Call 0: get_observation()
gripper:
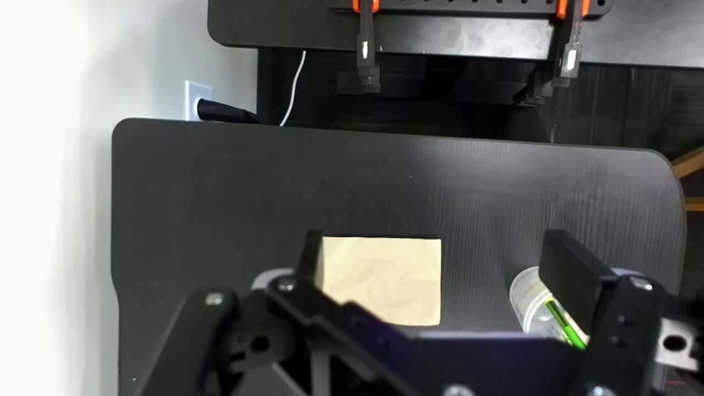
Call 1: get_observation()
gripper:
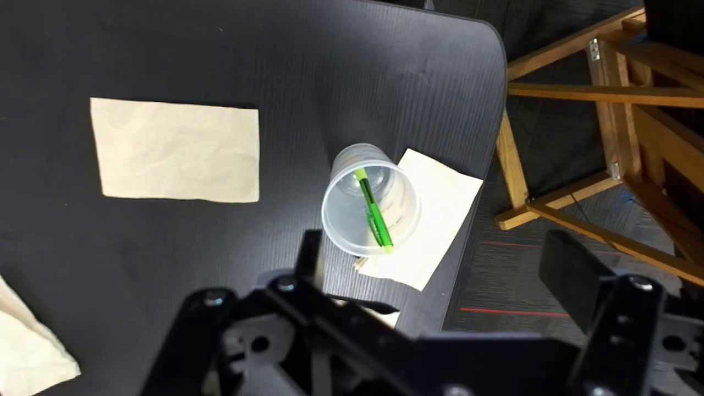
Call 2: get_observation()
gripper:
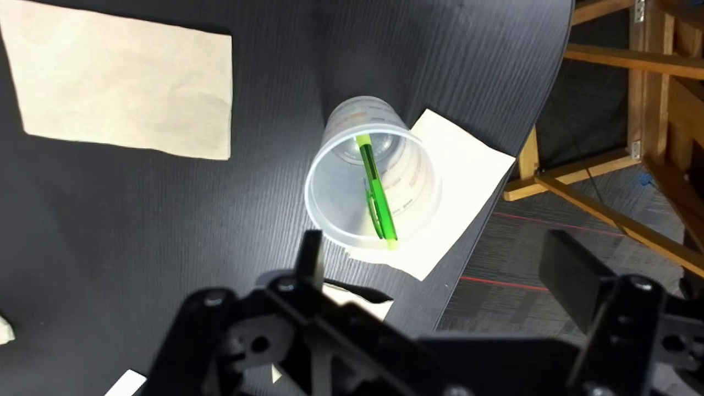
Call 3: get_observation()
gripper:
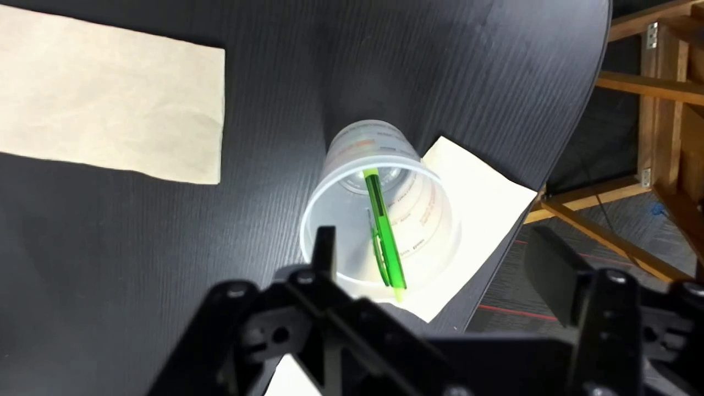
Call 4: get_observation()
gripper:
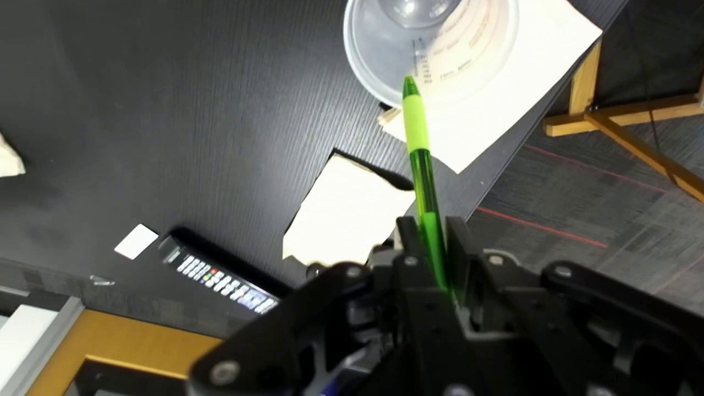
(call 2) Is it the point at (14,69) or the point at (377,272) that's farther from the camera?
point at (377,272)

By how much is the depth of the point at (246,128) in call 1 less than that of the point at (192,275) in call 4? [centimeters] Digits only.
10.6

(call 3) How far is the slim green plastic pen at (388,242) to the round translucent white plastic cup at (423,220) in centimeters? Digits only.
3.9

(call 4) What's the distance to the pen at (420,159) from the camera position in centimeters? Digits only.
18.1

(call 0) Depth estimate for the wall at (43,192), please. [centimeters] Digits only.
47.4

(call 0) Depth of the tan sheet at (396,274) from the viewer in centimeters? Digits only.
48.3

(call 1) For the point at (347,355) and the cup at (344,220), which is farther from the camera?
cup at (344,220)

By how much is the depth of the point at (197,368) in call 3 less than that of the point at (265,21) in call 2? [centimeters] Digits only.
22.0

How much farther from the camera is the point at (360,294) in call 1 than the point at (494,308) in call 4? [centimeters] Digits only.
42.3

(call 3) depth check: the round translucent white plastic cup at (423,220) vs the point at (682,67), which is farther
point at (682,67)

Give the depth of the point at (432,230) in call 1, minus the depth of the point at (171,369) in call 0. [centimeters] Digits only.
41.8

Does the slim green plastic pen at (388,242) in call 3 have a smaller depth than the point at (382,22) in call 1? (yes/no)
yes

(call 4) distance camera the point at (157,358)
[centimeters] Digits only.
222.9

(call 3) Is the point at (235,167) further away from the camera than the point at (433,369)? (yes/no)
yes

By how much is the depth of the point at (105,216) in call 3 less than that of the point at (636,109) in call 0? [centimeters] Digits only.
88.1

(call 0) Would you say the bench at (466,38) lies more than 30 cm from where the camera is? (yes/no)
yes

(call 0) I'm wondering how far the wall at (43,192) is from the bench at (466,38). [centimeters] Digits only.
52.4

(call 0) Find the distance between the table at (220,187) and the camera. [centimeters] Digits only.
49.6

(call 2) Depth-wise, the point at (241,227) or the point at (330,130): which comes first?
point at (330,130)

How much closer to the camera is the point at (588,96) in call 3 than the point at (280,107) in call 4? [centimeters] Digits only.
6.6

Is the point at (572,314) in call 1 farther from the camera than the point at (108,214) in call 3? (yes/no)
no

